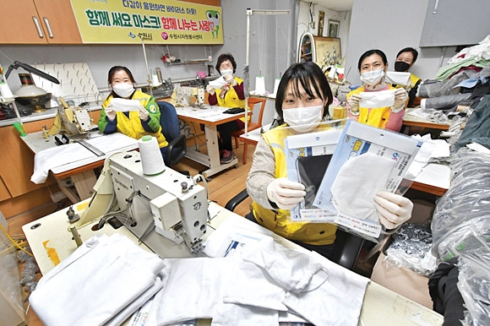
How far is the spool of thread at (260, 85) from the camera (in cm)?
214.3
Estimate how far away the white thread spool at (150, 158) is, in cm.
82.9
